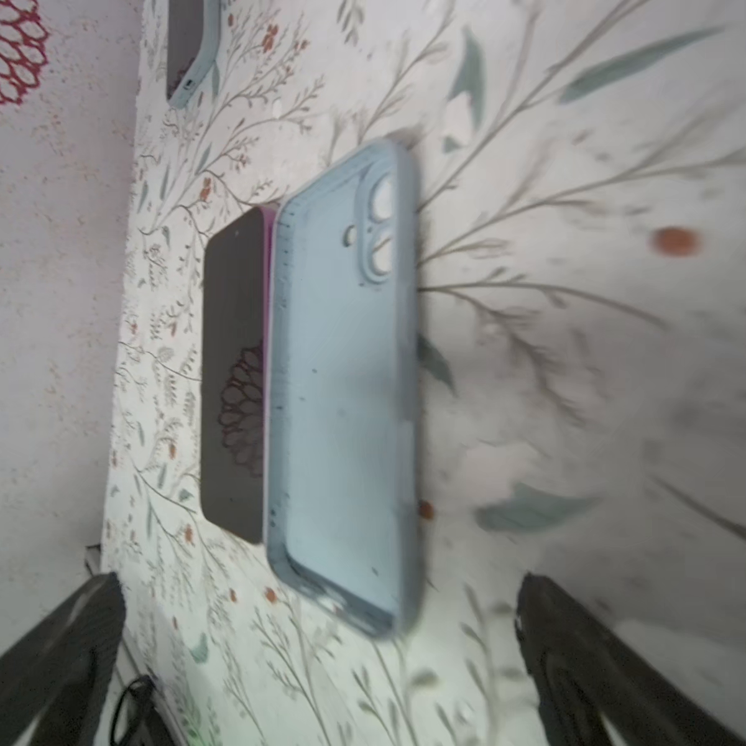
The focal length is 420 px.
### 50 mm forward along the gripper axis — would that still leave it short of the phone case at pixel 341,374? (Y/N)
Y

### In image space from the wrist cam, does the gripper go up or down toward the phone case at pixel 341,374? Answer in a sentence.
Seen from the hand camera, aiming at the phone case at pixel 341,374 calls for a shift up.

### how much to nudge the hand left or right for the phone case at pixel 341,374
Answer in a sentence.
The TCP must translate sideways to align with the phone case at pixel 341,374, by 8 mm right.

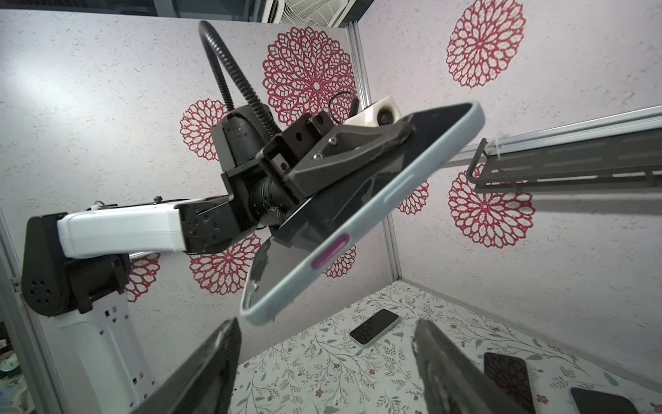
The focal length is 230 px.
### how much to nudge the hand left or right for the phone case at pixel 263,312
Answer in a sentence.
The TCP must translate sideways to align with the phone case at pixel 263,312, by 29 mm left.

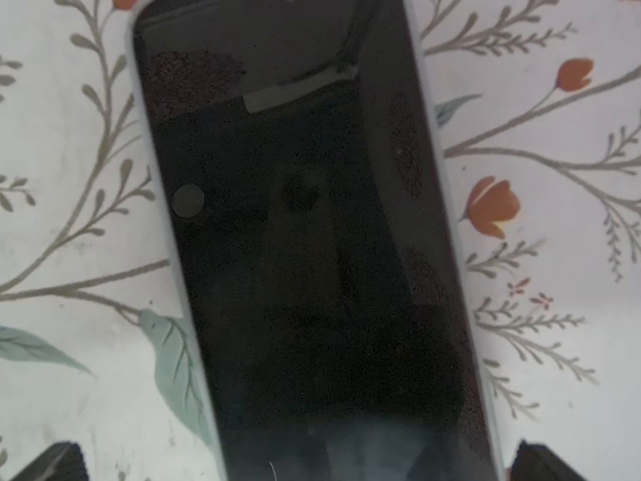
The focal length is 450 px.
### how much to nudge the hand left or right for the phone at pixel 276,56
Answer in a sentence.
The TCP must translate sideways to align with the phone, by 5 mm left.

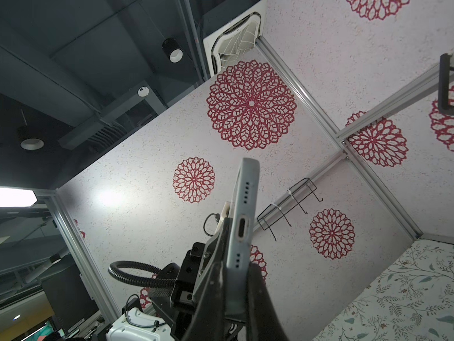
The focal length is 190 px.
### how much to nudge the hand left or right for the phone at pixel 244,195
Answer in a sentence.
The TCP must translate sideways to align with the phone, by 5 mm right.

